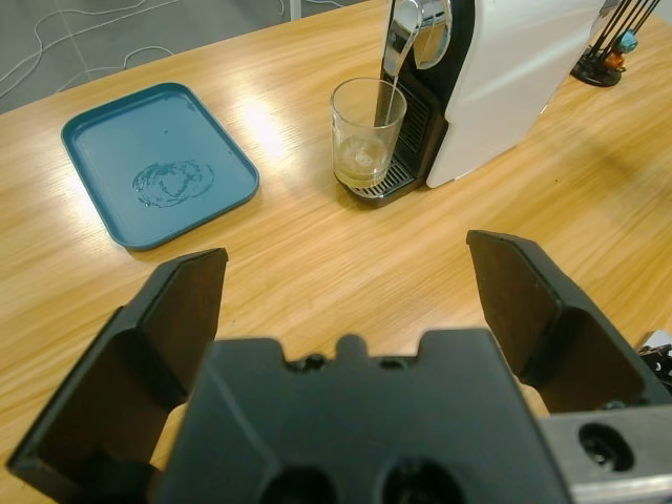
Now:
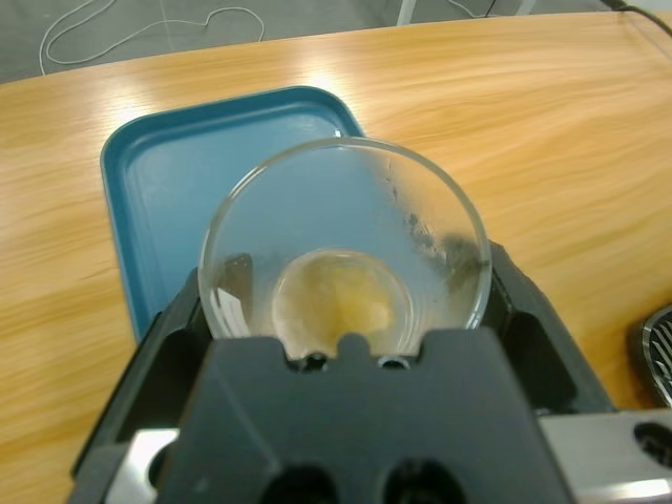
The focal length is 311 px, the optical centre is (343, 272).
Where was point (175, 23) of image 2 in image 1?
[96, 71]
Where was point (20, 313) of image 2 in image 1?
[36, 209]
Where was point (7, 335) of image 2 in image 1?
[32, 218]
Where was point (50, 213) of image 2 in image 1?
[41, 168]
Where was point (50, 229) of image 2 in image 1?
[43, 175]
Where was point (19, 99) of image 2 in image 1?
[9, 123]
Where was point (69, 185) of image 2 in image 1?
[47, 155]
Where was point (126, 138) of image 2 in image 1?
[72, 125]
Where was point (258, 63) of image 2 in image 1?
[140, 78]
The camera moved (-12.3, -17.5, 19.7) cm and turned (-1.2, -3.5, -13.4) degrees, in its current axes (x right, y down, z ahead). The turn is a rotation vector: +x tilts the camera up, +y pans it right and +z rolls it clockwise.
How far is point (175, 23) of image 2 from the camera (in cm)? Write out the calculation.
Same point in image 1: (96, 71)
Lens distortion: small
Without the rotation = (96, 71) rotated by (1.2, 3.5, 13.4) degrees = (174, 21)
Parallax in y = 21 - 23 = -2 px, too small to triangulate
Depth by eye ≈ 142.1 cm
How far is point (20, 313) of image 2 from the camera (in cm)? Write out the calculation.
Same point in image 1: (36, 209)
Lens distortion: too large to triangulate
Depth by eye ≈ 16.3 cm
